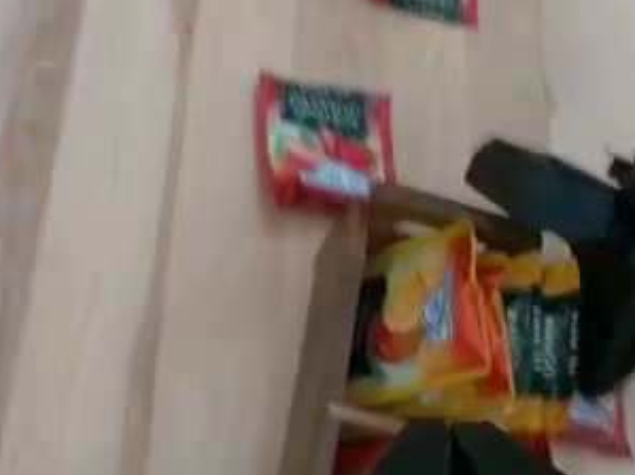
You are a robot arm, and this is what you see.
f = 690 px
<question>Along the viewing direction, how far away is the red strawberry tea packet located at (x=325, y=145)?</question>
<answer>Roughly 31.0 cm.</answer>
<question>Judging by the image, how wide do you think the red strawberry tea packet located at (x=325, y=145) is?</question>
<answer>Probably around 6.4 cm.</answer>
